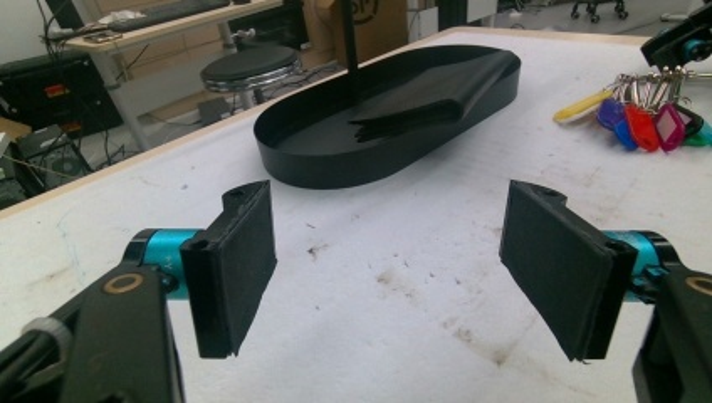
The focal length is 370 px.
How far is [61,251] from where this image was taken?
0.265 metres

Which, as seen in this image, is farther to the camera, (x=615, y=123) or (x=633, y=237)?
(x=615, y=123)

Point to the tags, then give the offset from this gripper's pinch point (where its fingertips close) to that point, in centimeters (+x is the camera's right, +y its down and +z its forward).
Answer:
(642, 118), offset (20.7, -7.0, 16.0)

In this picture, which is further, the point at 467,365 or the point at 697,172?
the point at 697,172

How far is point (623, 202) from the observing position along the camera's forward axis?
0.735 ft

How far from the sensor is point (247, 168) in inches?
12.89

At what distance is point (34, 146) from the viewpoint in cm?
133.4

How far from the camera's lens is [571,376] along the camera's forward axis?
0.480 feet

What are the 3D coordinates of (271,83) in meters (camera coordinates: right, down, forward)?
(-0.252, -0.351, 1.080)

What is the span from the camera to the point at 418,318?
178 mm

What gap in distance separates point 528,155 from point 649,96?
0.118 m

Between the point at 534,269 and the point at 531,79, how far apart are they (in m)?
0.374

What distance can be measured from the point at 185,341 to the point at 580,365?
184 millimetres

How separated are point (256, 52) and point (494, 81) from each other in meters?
1.076

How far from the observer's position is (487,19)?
8.300 ft

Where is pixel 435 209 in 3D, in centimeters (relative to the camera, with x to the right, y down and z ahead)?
(5.3, 0.5, 24.5)

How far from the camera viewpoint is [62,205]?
31.9cm

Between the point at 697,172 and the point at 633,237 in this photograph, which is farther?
the point at 697,172
